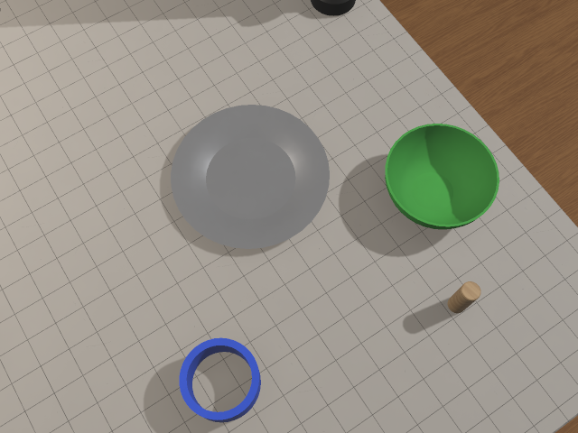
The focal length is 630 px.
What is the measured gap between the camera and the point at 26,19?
38.51 inches

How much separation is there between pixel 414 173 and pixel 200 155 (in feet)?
0.987

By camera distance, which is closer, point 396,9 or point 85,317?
point 85,317

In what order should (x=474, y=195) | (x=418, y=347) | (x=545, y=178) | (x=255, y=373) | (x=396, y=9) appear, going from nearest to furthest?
(x=255, y=373), (x=418, y=347), (x=474, y=195), (x=545, y=178), (x=396, y=9)

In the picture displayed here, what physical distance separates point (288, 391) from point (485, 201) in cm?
35.1

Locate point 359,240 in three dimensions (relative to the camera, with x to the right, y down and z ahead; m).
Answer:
(0.095, 0.032, 0.849)

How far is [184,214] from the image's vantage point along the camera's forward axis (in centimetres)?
84.3

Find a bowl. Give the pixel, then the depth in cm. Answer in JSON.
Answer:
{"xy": [441, 176], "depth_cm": 87.9}

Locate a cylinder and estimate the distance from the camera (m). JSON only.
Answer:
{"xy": [464, 297], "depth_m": 0.749}

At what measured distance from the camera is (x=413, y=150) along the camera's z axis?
34.23 inches

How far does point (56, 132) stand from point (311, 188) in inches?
14.79

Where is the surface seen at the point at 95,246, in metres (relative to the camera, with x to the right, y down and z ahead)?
(-0.259, 0.040, 0.844)

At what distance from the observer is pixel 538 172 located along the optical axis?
1.572 m

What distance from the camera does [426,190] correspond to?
871 mm

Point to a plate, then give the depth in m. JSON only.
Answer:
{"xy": [250, 176], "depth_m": 0.878}

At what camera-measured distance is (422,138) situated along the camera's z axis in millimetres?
861

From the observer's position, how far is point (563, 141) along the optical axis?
63.16 inches

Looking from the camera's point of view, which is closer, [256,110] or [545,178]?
[256,110]

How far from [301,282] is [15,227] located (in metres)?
0.393

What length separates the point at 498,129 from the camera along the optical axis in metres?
1.616
